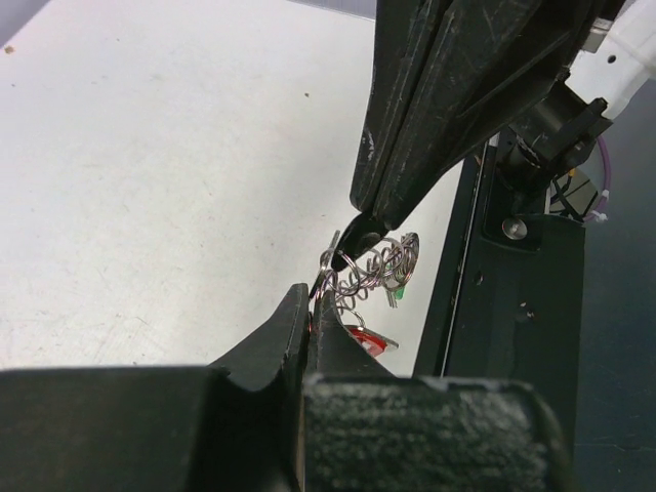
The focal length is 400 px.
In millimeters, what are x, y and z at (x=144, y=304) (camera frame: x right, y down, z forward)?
(-198, 59, 437)

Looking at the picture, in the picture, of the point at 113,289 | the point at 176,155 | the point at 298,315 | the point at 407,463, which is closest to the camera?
the point at 407,463

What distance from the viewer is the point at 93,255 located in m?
0.459

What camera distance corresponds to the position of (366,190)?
0.132m

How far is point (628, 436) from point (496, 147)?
364mm

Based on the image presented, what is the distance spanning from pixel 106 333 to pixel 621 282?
582 mm

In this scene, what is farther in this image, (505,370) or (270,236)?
(270,236)

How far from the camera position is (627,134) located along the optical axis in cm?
56.2

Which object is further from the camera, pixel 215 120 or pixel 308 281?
pixel 215 120

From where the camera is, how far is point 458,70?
0.336 feet

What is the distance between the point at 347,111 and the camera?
0.564 meters

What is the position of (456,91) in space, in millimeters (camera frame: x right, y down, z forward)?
(34, -42, 105)

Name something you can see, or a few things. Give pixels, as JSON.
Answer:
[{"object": "red tag", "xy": [366, 341]}]

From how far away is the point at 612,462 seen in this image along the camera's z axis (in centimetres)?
38.6

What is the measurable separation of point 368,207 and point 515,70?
0.193 feet

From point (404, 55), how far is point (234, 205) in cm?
40.6

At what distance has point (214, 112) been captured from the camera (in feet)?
1.823

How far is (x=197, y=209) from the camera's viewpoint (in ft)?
1.605
